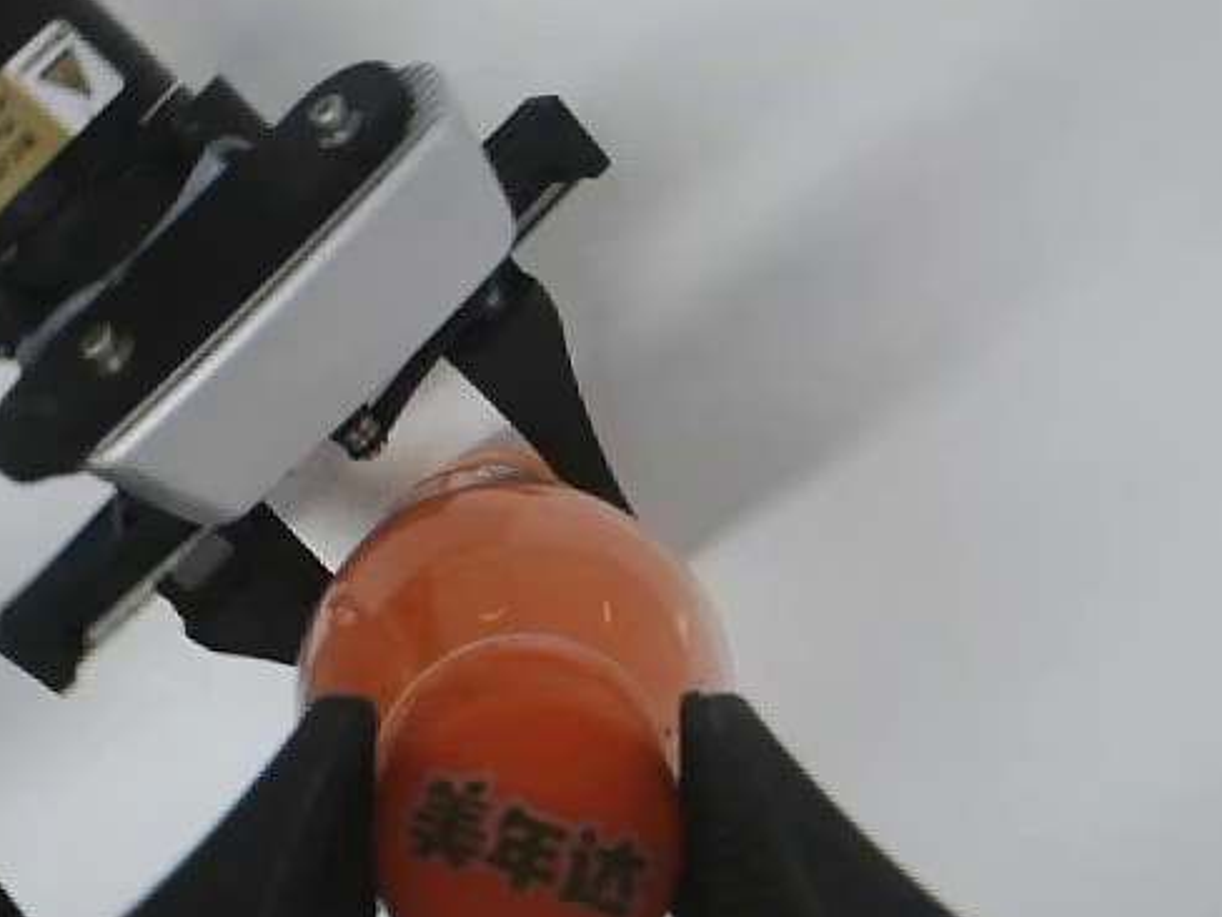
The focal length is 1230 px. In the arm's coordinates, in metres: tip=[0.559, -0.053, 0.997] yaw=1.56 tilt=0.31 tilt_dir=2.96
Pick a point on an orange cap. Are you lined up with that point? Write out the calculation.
Orange cap: at (529, 843)
Where the gripper would land: (532, 792)
Gap right in the picture ≈ -0.001 m
Gap up in the picture ≈ -0.001 m
Picture right, in the arm's axes = (cos(yaw), sin(yaw)) = (cos(1.56), sin(1.56)) = (0.011, 1.000)
Picture up, in the arm's axes = (-sin(yaw), cos(yaw)) = (-1.000, 0.011)
Move = gap right × picture right + gap up × picture up = -0.001 × (0.011, 1.000) + (-0.001) × (-1.000, 0.011) = (0.001, -0.001) m
New position = tip + move = (0.559, -0.053) + (0.001, -0.001) = (0.560, -0.054) m
Distance to move = √(0.001² + (-0.001)²) = 0.001 m
Lined up (within 0.02 m)? 0.001 < 0.02, so yes
